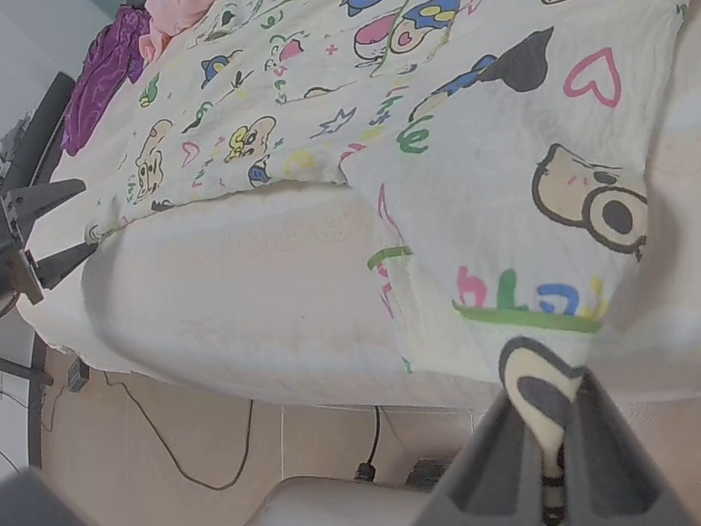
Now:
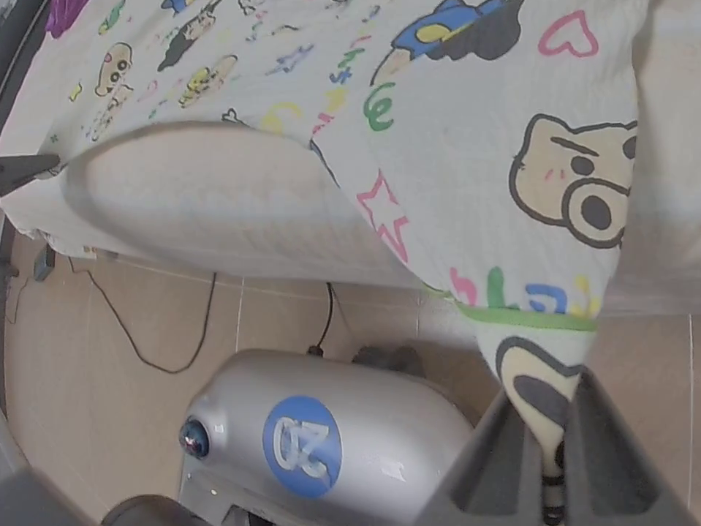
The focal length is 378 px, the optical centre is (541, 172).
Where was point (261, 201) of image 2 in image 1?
[291, 352]
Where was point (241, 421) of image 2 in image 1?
out of view
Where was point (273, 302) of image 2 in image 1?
[316, 416]
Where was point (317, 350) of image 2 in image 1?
[368, 470]
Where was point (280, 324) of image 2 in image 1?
[325, 438]
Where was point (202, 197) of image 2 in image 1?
[227, 344]
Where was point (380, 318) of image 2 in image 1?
[431, 426]
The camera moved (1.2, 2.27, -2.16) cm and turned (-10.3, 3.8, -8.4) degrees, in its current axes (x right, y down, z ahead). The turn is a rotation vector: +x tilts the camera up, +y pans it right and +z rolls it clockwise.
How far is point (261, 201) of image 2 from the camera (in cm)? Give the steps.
Same point in image 1: (291, 352)
Lens distortion: too large to triangulate
Depth ~ 16.6 cm
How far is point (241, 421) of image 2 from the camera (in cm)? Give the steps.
Same point in image 1: out of view, so can't triangulate
Depth ~ 27.1 cm
